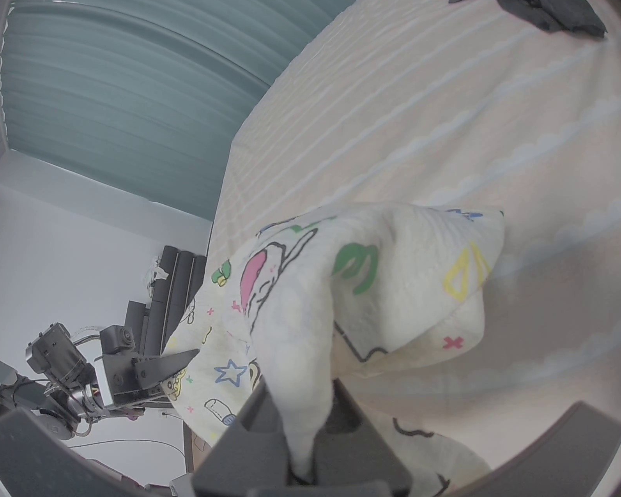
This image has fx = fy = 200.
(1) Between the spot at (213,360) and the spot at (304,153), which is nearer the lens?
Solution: The spot at (213,360)
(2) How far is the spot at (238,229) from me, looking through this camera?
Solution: Around 20.5 inches
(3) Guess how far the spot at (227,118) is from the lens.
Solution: Around 50.5 inches
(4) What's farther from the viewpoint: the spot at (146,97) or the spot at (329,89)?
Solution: The spot at (146,97)
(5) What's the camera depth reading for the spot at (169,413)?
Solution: Around 56.0 inches
